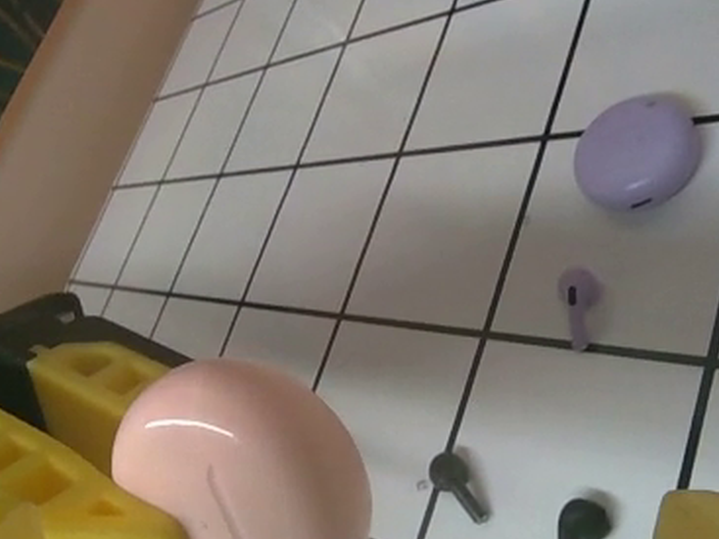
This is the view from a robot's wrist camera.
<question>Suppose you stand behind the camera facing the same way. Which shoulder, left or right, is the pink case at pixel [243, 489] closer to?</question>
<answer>left</answer>
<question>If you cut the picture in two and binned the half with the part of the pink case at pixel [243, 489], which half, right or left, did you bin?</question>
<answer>left</answer>
